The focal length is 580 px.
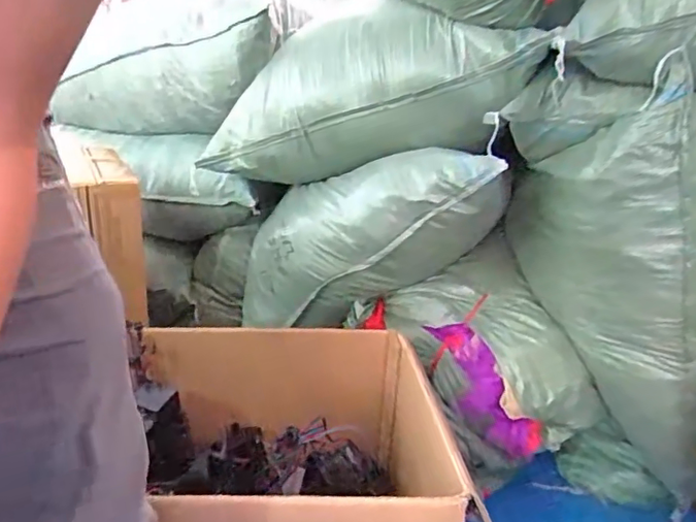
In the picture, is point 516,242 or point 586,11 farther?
point 516,242

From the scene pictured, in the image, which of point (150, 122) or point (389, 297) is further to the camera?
point (150, 122)

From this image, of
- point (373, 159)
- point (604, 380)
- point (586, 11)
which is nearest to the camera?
point (586, 11)

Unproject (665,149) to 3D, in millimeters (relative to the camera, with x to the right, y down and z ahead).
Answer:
(435, -153, 814)

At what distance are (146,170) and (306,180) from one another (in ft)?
1.537

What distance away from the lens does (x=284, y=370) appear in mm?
1091

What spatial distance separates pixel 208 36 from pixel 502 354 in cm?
90.1

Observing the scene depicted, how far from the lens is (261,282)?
1248 mm

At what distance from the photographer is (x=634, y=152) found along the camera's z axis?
854 millimetres

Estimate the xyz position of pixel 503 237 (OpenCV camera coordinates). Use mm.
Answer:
(306, -46, 1163)

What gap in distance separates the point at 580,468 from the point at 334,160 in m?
0.790

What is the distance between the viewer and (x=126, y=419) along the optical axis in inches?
18.32

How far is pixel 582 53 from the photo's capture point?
0.919 m

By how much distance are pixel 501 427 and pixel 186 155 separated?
0.971 metres

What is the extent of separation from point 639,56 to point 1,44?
83.4 cm

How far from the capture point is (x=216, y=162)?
1.231 m

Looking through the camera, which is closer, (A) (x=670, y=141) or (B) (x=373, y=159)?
(A) (x=670, y=141)

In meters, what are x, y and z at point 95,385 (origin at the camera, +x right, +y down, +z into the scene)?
(-0.192, 0.094, 0.438)

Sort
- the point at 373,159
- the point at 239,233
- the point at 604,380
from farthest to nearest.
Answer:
the point at 239,233 → the point at 373,159 → the point at 604,380

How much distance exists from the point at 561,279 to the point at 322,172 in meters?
0.511

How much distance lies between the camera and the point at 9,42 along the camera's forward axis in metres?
0.243

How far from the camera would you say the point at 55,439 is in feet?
1.378

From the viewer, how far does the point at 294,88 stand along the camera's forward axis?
117.0 centimetres
